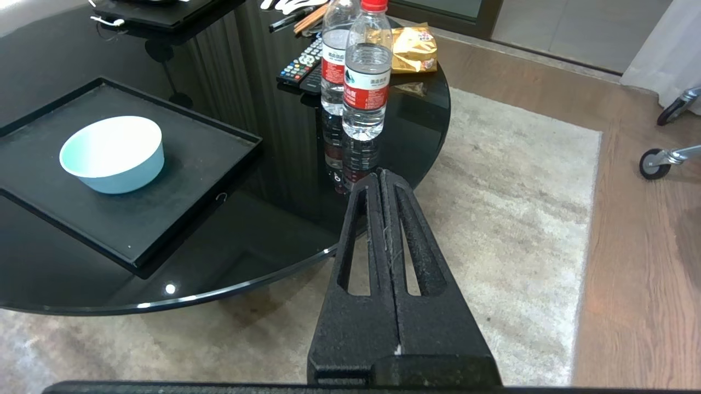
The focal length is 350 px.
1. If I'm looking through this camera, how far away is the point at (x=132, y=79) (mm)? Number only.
676
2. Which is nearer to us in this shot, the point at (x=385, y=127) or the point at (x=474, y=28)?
point at (x=385, y=127)
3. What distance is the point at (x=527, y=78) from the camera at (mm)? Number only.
1543
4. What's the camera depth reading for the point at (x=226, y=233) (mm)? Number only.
450
